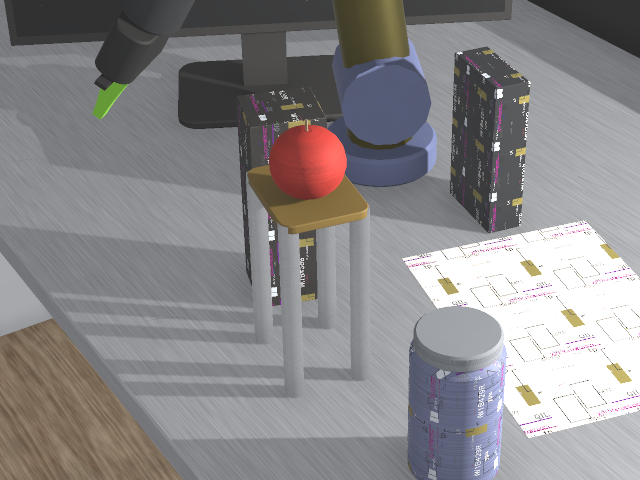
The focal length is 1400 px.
What's the distance to the jar at (456, 395) from the camera position? Tell me briefly.
Answer:
Close to 3.6 feet.
Report the point-to-point distance between the monitor at (260, 42) and the box at (489, 138). Tell me briefly.
Answer:
Around 1.4 feet.
Compute the depth of the monitor at (260, 42) in camera coordinates. Answer in a sentence.
Answer:
That's 5.7 feet.
What's the camera's distance to the box at (489, 138)? Tell me briefly.
Answer:
Depth: 4.7 feet.
quick q: the spot at pixel (490, 324) under 3 feet from the cam? Write 1 for yes and 0 for no.
Answer:
0
Tell me the distance from the viewpoint to the spot at pixel (37, 245). Answer in a sentence.
Answer:
That's 4.8 feet.
Which is closer to the camera if you compare the spot at pixel (439, 83) and the spot at pixel (360, 290)? Tell me briefly.
Answer:
Should be the spot at pixel (360, 290).
Camera-wise, the spot at pixel (396, 469) or the spot at pixel (561, 119), which is closer? Tell me briefly.
Answer:
The spot at pixel (396, 469), I think.
